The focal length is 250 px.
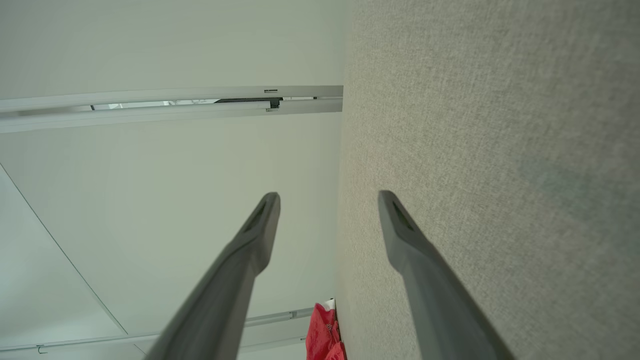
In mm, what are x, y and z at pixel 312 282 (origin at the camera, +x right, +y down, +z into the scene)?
(-32, 461, 1095)

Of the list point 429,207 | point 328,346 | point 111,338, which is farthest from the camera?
point 111,338

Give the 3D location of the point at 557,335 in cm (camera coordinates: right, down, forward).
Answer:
(10.2, 6.7, 10.0)

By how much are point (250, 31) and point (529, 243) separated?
67.3cm

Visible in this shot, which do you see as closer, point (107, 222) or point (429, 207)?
point (429, 207)

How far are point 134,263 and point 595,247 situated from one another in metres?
1.126

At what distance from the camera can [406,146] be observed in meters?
0.198

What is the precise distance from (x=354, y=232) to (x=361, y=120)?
0.160 meters

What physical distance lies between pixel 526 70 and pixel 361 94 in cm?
19.7

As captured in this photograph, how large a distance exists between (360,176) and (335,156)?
489 millimetres

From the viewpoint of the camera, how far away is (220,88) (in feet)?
2.131

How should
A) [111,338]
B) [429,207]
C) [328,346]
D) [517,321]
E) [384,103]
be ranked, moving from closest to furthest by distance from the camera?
1. [517,321]
2. [429,207]
3. [384,103]
4. [328,346]
5. [111,338]

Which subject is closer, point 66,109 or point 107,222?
point 66,109

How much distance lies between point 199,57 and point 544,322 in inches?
28.95

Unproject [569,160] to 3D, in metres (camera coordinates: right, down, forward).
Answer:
(0.095, -0.007, 0.091)

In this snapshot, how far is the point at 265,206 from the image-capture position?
99 millimetres

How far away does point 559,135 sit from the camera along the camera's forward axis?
0.093 meters

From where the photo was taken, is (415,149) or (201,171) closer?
(415,149)

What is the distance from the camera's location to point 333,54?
650 millimetres

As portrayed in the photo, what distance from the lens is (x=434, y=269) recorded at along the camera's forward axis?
7.0 cm

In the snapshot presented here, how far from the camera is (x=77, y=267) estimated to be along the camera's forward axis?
33.00 inches

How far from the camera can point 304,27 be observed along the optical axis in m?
0.607

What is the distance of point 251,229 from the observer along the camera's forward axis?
0.089 m
